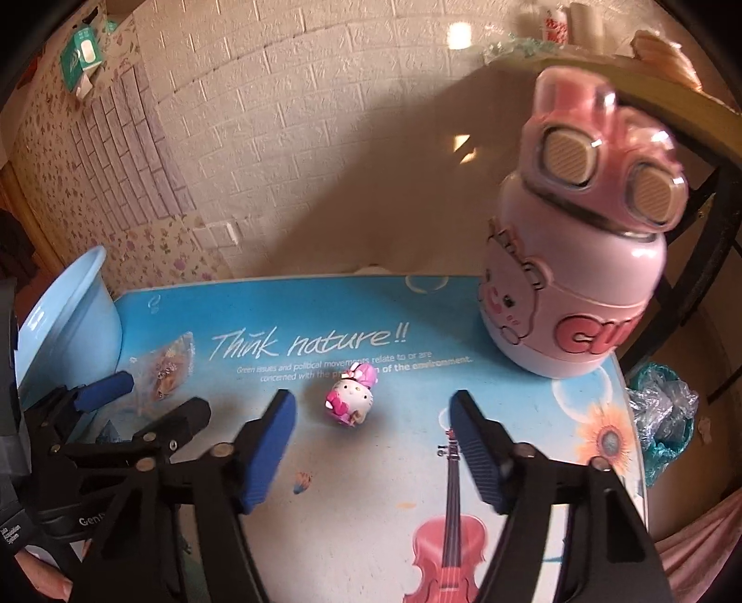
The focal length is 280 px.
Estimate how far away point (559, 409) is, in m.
0.135
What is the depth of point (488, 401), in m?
0.148
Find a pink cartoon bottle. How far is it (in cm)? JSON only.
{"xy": [593, 193], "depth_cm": 7.1}
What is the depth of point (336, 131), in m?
0.561
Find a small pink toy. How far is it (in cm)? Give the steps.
Pixel: (348, 400)
Opposite edges: (335, 383), (372, 401)
Size in pixels = √((372 - 335)² + (401 - 383)²) = 41 px
Physical size ≈ 2.2 cm
Distance from the camera = focal length · physical size / size in pixels = 280 · 2.2 / 41 = 15.0 cm
